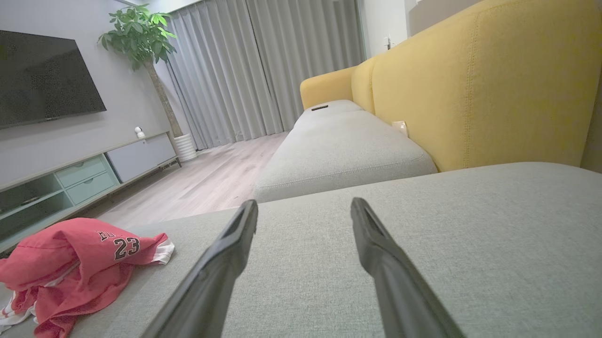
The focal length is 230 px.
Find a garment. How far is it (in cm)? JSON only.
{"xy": [71, 262], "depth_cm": 28.8}
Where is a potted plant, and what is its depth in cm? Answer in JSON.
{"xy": [140, 37], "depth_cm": 274.4}
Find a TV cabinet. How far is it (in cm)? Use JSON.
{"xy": [80, 173], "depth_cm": 185.1}
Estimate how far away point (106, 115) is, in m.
2.53
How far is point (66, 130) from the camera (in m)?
2.08
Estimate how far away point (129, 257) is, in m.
0.34
